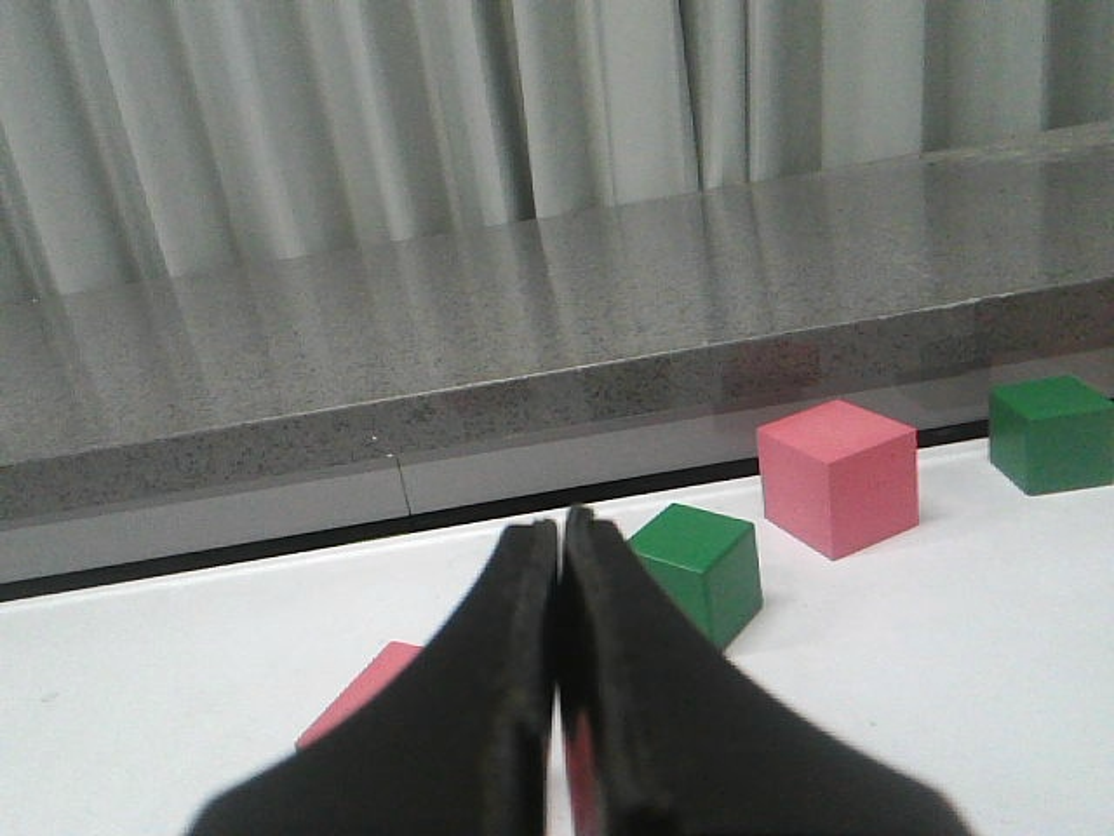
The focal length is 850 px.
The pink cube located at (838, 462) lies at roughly 45 cm from the camera.
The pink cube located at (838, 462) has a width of 8 cm.
